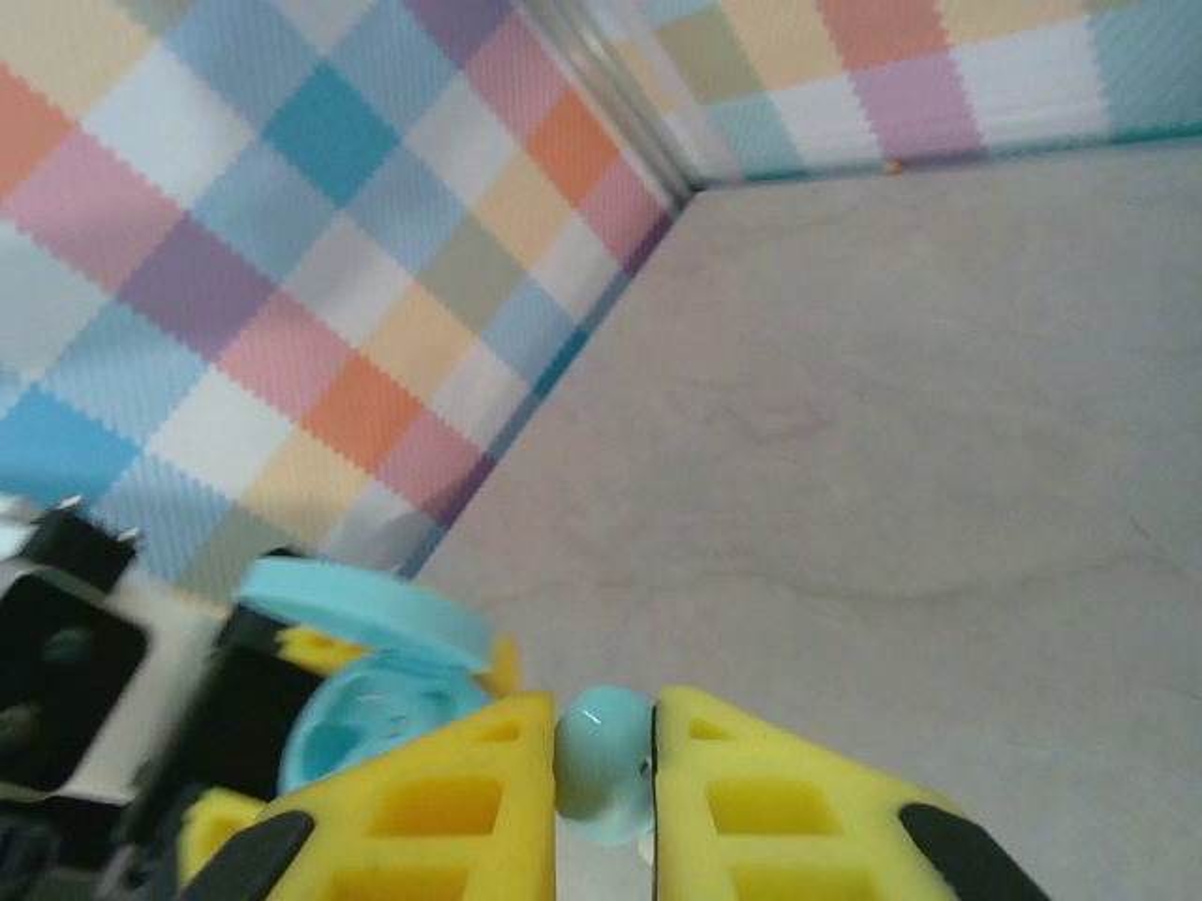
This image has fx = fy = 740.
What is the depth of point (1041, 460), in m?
0.390
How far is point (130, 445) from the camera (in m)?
0.598
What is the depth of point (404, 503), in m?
0.746
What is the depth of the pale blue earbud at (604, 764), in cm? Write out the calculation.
Real size ≈ 1.9 cm
Endpoints: (604, 686), (604, 845)
Size in the image = 845 - 686 = 159 px
Depth = focal length × real size / size in the image = 740 × 1.9 / 159 = 8.8 cm
